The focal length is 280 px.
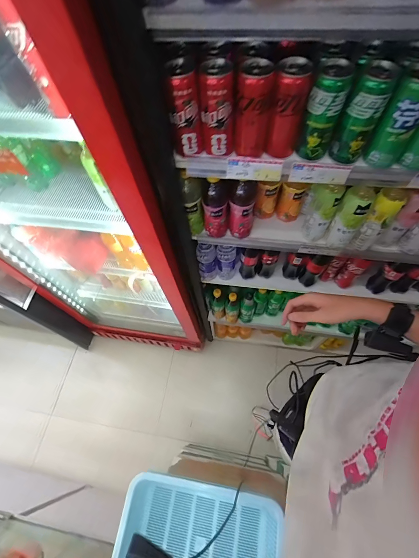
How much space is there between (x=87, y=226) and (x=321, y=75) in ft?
2.114

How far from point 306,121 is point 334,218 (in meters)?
0.260

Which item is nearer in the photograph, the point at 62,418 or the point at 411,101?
the point at 411,101

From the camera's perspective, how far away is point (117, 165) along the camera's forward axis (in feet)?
1.487

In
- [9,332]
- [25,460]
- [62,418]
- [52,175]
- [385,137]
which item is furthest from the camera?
[9,332]

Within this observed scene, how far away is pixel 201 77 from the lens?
1.414 feet

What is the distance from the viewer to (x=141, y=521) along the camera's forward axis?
573mm

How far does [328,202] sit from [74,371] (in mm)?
1652

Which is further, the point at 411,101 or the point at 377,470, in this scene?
the point at 411,101

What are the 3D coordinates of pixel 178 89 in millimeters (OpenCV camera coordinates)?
(-50, -304, 443)

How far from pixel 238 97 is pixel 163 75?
0.119 m

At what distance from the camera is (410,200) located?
1.867 ft

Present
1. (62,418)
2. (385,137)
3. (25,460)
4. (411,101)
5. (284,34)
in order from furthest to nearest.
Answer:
1. (62,418)
2. (25,460)
3. (385,137)
4. (411,101)
5. (284,34)

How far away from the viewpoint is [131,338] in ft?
5.070

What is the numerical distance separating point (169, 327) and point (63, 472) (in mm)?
868

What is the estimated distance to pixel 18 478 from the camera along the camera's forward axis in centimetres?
138.6

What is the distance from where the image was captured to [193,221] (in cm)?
71.3

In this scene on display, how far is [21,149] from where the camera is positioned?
0.763 meters

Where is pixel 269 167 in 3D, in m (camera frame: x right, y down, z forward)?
(0.115, -0.212, 0.526)

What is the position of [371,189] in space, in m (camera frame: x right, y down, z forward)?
(0.324, -0.179, 0.555)

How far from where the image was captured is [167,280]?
2.638 ft

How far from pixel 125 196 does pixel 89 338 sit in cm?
125.3

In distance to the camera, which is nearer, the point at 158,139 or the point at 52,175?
the point at 158,139
